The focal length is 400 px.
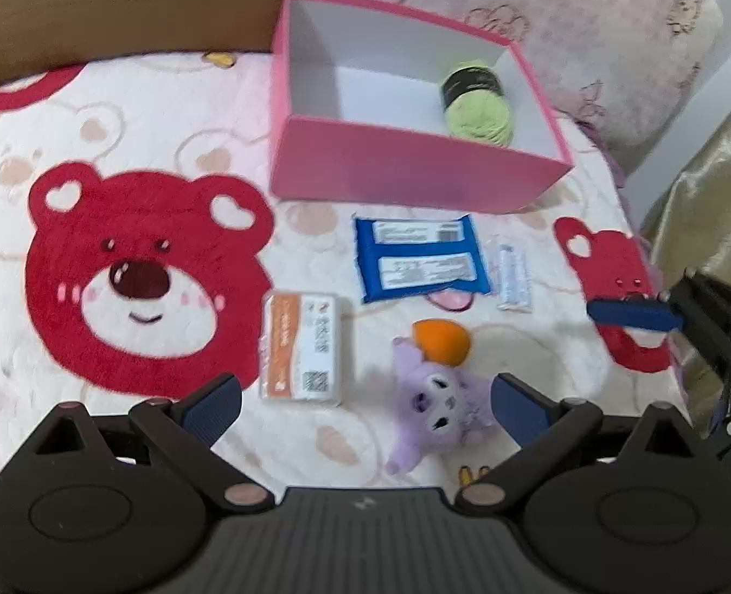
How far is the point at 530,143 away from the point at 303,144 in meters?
0.278

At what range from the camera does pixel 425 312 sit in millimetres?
377

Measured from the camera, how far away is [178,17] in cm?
33.1

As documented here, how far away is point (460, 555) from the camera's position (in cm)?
4.8

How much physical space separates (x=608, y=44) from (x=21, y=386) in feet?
2.663

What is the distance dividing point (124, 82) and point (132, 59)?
0.039 metres

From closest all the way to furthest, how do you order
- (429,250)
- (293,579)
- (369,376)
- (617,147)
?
(293,579) < (369,376) < (429,250) < (617,147)

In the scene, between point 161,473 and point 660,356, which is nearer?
point 161,473

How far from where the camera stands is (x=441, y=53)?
1.425ft

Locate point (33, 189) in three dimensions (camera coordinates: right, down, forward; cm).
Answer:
(-32.4, -10.1, 28.5)

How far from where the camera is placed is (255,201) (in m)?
0.360

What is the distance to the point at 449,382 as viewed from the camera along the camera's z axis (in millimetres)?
322

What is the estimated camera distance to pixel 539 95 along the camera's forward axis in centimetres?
39.3

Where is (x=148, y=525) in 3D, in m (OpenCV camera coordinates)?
(-0.034, 0.036, 0.049)

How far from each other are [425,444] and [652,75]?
2.206ft

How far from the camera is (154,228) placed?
31.7 centimetres

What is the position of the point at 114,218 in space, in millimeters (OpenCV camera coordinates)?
(-225, -69, 308)

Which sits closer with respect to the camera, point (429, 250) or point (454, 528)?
point (454, 528)

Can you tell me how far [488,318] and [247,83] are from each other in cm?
36.7

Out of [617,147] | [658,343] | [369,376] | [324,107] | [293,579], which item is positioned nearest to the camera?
[293,579]

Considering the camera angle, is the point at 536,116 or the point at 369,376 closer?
the point at 369,376

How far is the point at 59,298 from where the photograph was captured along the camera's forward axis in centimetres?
26.8

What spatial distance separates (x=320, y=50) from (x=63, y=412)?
470 mm
